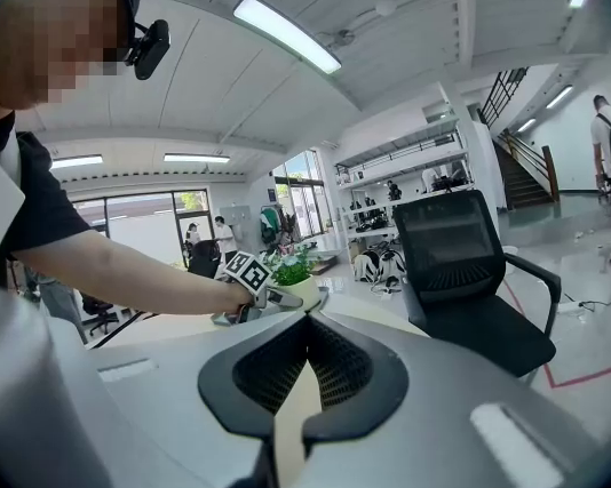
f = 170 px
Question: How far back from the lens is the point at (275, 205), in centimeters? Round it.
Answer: 549 cm

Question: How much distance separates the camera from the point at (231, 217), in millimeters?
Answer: 4266 mm

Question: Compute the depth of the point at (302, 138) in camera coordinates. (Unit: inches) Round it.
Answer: 133 in

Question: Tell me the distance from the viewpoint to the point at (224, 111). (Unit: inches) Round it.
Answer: 79 in

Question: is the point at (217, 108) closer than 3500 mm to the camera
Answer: Yes

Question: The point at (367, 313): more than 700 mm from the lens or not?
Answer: No

